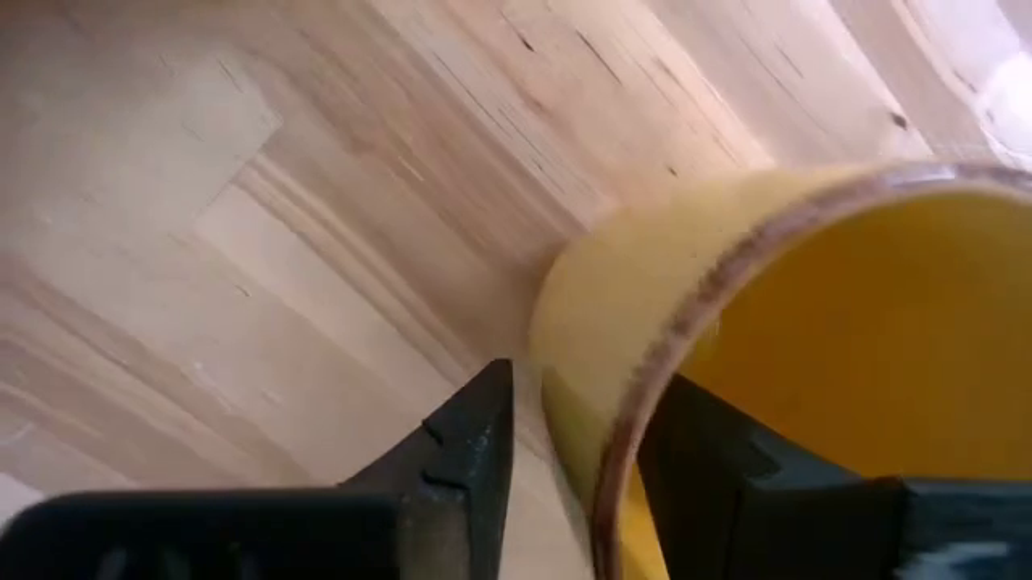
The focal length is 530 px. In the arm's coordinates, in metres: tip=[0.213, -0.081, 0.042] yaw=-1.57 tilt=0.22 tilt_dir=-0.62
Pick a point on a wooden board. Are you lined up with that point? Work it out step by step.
Wooden board: at (310, 174)
Where the gripper would land: (537, 320)
Error right in the picture ≈ -0.064 m
Error up in the picture ≈ 0.044 m
Picture right, in the arm's axes = (cos(yaw), sin(yaw)) = (cos(-1.57), sin(-1.57)) = (0.001, -1.000)
Picture up, in the arm's axes = (-sin(yaw), cos(yaw)) = (1.000, 0.001)
Move = error right · picture right + error up · picture up = -0.064 · (0.001, -1.000) + 0.044 · (1.000, 0.001) = (0.044, 0.064) m
New position = tip + move = (0.213, -0.081) + (0.044, 0.064) = (0.257, -0.017) m
Length of the move = √(0.044² + 0.064²) = 0.078 m
Lined up (within 0.02 m)? 0.078 ≥ 0.02, so no
